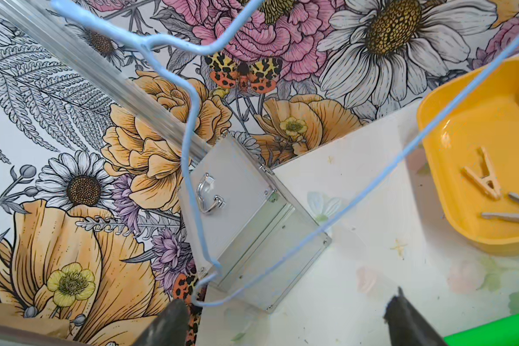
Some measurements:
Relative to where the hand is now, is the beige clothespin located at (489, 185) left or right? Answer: Right
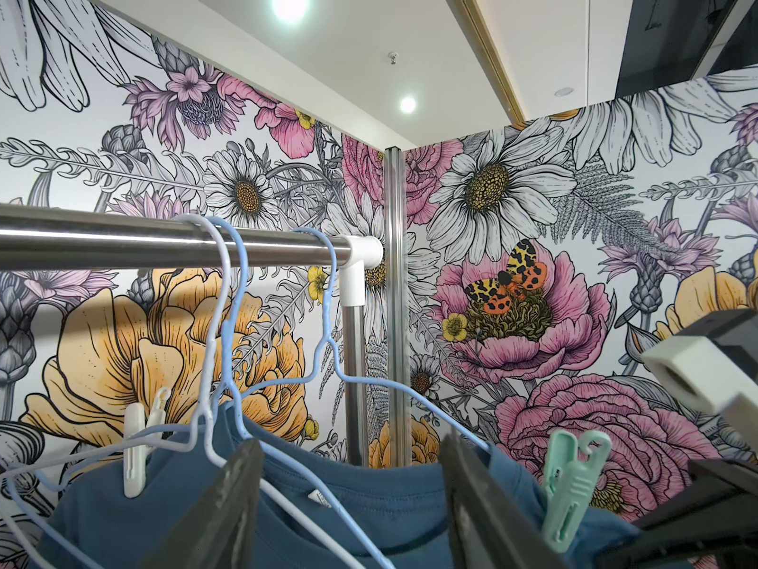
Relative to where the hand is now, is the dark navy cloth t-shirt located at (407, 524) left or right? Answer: Right
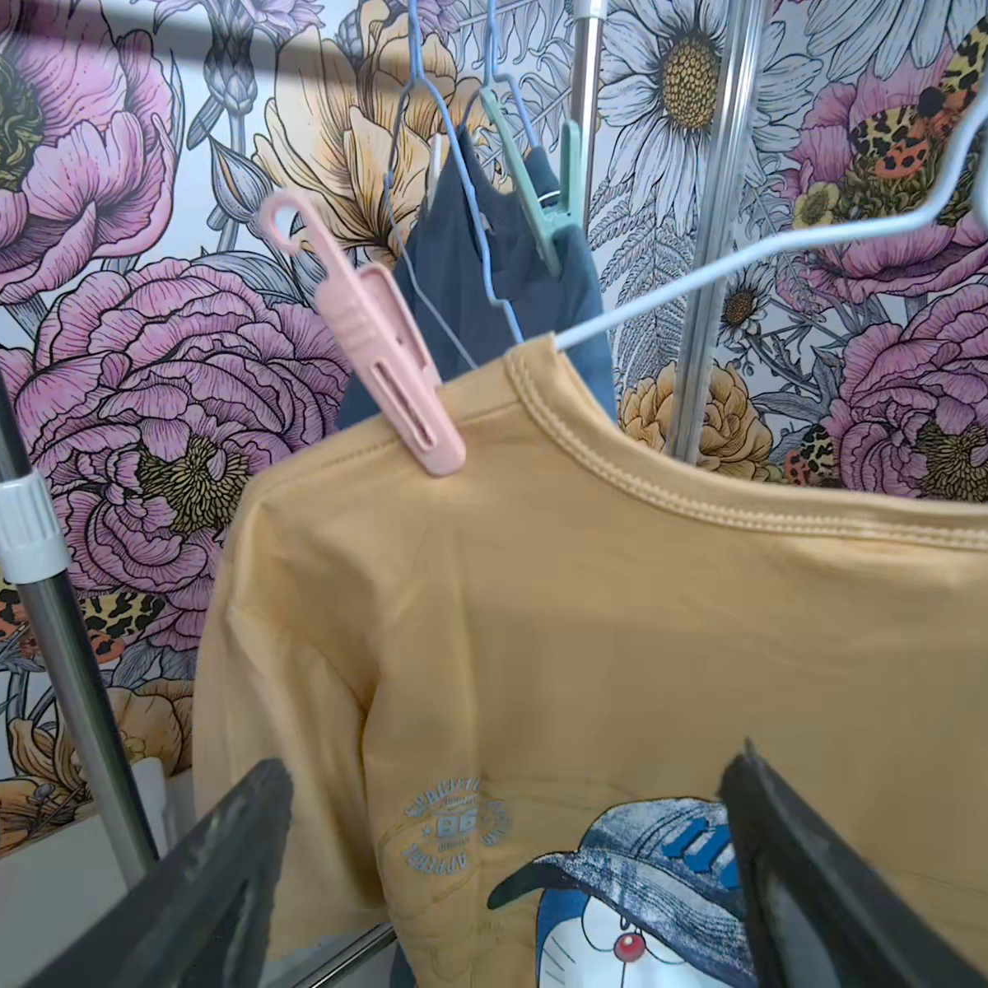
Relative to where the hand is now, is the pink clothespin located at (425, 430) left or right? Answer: Left
